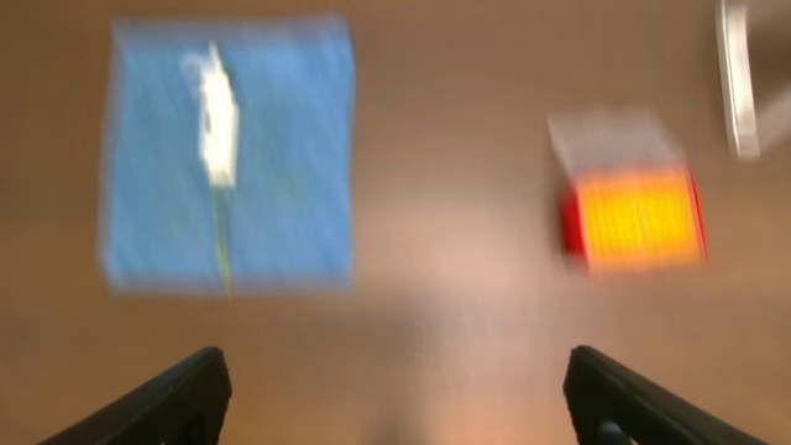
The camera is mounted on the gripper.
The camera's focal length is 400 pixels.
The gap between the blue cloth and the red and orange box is 248 millimeters.
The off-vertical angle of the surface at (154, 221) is 90 degrees.
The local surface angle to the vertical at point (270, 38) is 90 degrees.
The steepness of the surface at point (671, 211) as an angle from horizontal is 2 degrees.
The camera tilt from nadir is 9 degrees.
